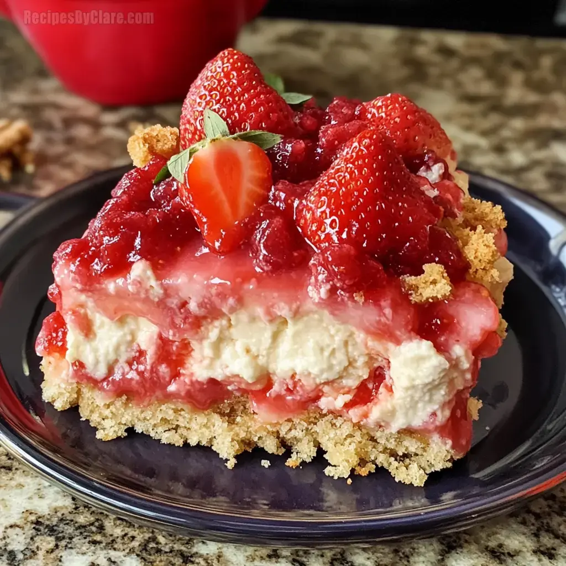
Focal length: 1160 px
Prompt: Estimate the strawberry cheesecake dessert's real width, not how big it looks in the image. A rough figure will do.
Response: It measures about 11 centimeters.

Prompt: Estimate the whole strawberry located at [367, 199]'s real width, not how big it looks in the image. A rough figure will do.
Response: It measures about 3 centimeters.

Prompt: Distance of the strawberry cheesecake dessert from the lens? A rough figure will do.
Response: The depth is 26 centimeters.

